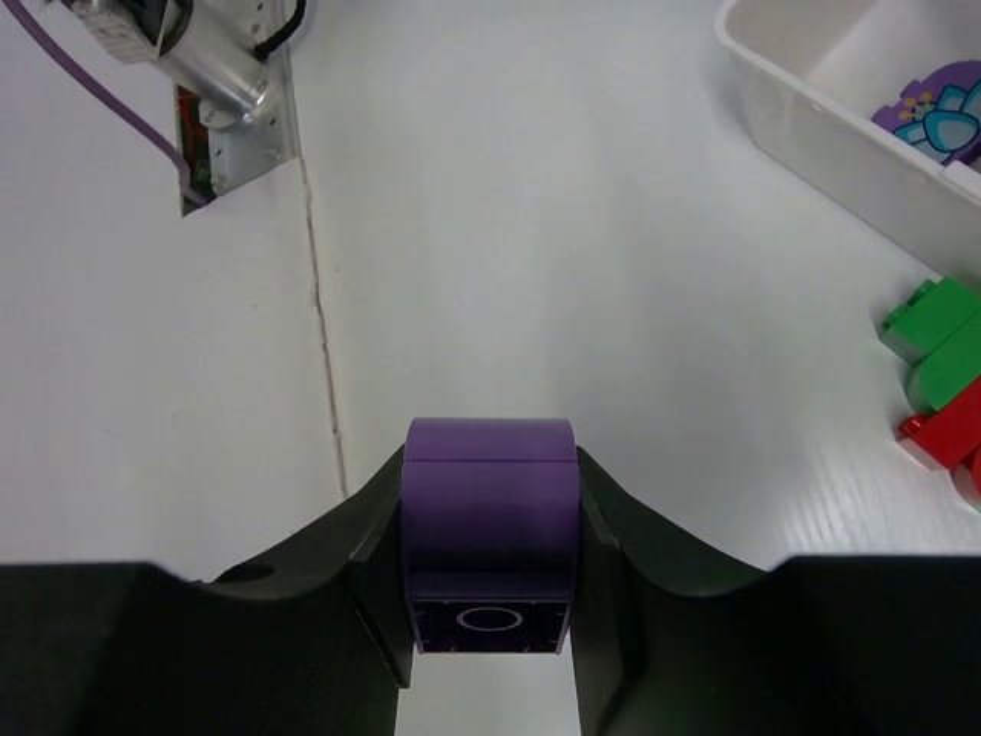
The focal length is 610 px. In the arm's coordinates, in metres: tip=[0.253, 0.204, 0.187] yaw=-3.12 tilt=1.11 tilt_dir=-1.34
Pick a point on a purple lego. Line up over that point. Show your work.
Purple lego: at (488, 483)
Spot straight below the gripper: (490, 462)
Offset right in the image ≈ 0.016 m
Offset up in the image ≈ -0.006 m
Image right, in the arm's axes = (cos(yaw), sin(yaw)) = (cos(-3.12), sin(-3.12)) = (-1.000, -0.022)
Image up, in the arm's axes = (-sin(yaw), cos(yaw)) = (0.022, -1.000)
Move = offset right × image right + offset up × image up = 0.016 × (-1.000, -0.022) + (-0.006) × (0.022, -1.000) = (-0.016, 0.006) m
New position = tip + move = (0.253, 0.204) + (-0.016, 0.006) = (0.237, 0.210) m
Length of the move = √((-0.016)² + 0.006²) = 0.017 m
Lined up already (within 0.02 m)? 0.017 < 0.02, so yes
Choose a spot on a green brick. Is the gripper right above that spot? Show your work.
Green brick: at (931, 315)
Spot straight below the gripper: (490, 462)
Offset right in the image ≈ 0.140 m
Offset up in the image ≈ 0.069 m
Image right, in the arm's axes = (cos(yaw), sin(yaw)) = (cos(-3.12), sin(-3.12)) = (-1.000, -0.022)
Image up, in the arm's axes = (-sin(yaw), cos(yaw)) = (0.022, -1.000)
Move = offset right × image right + offset up × image up = 0.140 × (-1.000, -0.022) + 0.069 × (0.022, -1.000) = (-0.138, -0.072) m
New position = tip + move = (0.253, 0.204) + (-0.138, -0.072) = (0.115, 0.132) m
Length of the move = √((-0.138)² + (-0.072)²) = 0.156 m
Lined up (within 0.02 m)? 0.156 ≥ 0.02, so no
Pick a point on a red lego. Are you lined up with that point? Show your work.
Red lego: at (941, 440)
Spot straight below the gripper: (490, 462)
Offset right in the image ≈ 0.136 m
Offset up in the image ≈ 0.014 m
Image right, in the arm's axes = (cos(yaw), sin(yaw)) = (cos(-3.12), sin(-3.12)) = (-1.000, -0.022)
Image up, in the arm's axes = (-sin(yaw), cos(yaw)) = (0.022, -1.000)
Move = offset right × image right + offset up × image up = 0.136 × (-1.000, -0.022) + 0.014 × (0.022, -1.000) = (-0.136, -0.017) m
New position = tip + move = (0.253, 0.204) + (-0.136, -0.017) = (0.117, 0.187) m
Length of the move = √((-0.136)² + (-0.017)²) = 0.137 m
Lined up (within 0.02 m)? 0.137 ≥ 0.02, so no
